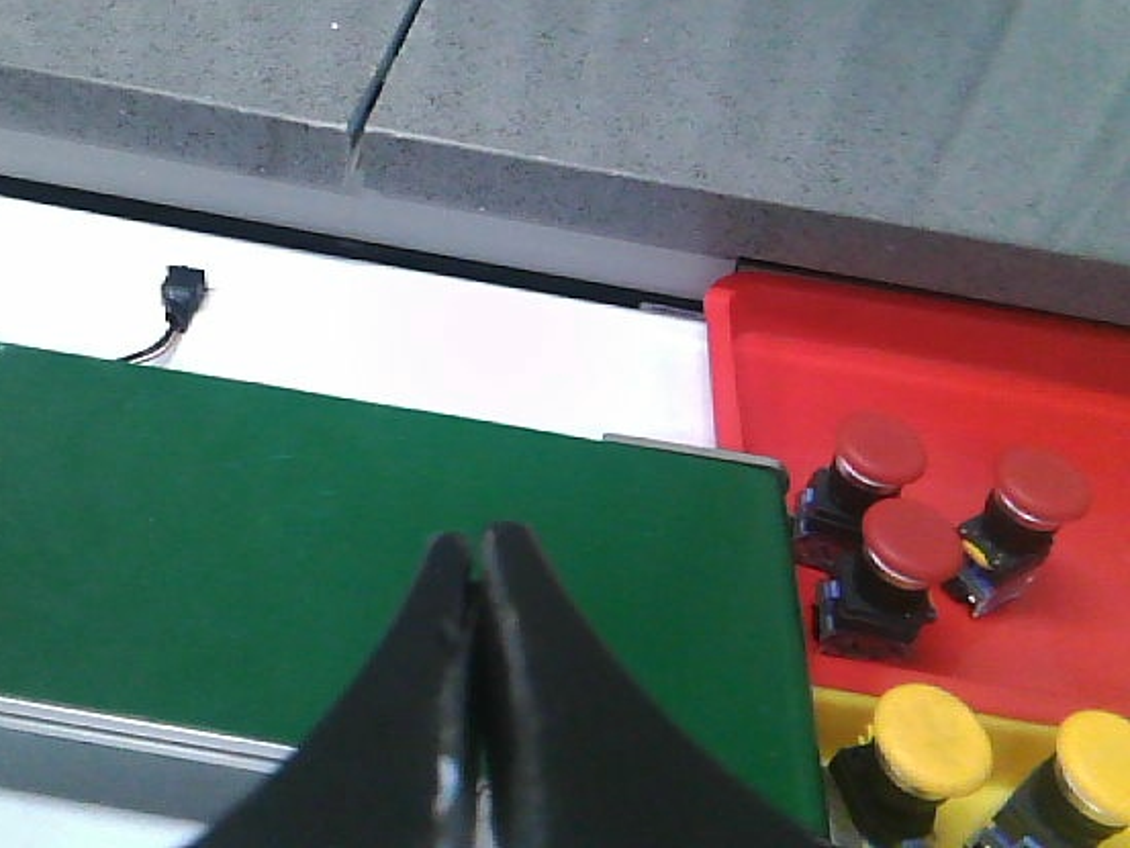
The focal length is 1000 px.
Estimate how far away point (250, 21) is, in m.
0.584
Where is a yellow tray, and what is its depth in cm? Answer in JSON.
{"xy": [1022, 744], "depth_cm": 37.5}
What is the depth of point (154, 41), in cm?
55.6
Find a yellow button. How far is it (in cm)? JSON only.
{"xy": [932, 744], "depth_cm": 32.0}
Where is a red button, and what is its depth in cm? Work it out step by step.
Position in the image: (877, 448)
Edge pixels: (836, 450), (924, 450)
Span in pixels = 924 - 836 = 88 px
True span ≈ 3.5 cm
Depth = focal length × true span / span in pixels = 1000 × 3.5 / 88 = 39.8 cm
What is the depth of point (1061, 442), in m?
0.528
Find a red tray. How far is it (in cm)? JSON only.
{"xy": [987, 379], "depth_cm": 55.1}
